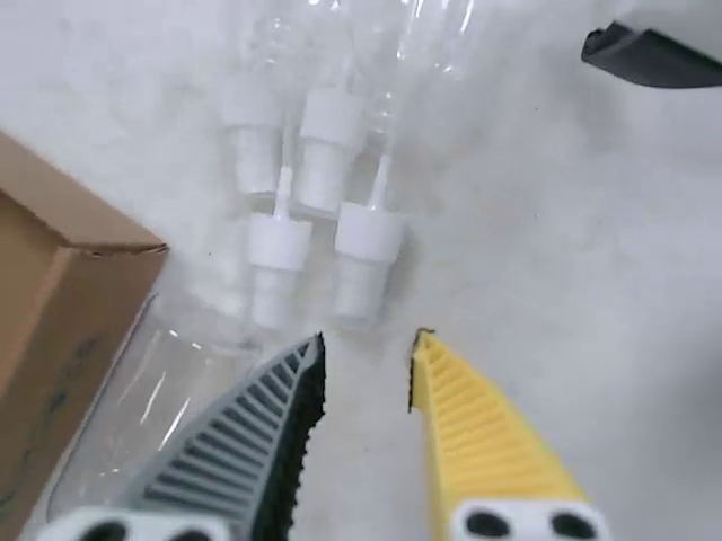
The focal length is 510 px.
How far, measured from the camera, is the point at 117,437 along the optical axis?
0.216 m

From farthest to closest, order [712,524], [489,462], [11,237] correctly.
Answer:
[11,237] > [712,524] > [489,462]

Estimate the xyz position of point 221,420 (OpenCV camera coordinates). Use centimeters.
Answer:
(-2.7, 2.8, 9.7)

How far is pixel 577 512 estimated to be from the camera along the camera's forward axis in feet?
0.248

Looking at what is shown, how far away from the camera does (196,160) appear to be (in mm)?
205

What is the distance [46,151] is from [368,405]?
17.3 centimetres

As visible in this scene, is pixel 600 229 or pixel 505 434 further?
pixel 600 229

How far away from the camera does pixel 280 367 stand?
11.6cm

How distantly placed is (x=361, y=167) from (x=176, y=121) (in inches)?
3.11

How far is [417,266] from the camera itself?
189 mm

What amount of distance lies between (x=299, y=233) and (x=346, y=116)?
46 millimetres

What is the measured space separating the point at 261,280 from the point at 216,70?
85 mm

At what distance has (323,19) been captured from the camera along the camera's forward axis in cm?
19.3

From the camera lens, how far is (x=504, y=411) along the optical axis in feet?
0.334

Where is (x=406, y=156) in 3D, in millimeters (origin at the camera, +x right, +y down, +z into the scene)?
(16, -43, 188)

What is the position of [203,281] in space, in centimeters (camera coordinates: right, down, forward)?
(-6.4, 0.3, 20.5)

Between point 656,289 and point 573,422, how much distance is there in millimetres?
53

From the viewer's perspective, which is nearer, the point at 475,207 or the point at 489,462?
the point at 489,462

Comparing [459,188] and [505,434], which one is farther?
[459,188]

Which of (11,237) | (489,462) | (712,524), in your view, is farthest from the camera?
(11,237)

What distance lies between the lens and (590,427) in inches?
6.99

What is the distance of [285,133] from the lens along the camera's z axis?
19.3cm

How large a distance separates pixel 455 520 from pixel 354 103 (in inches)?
5.94
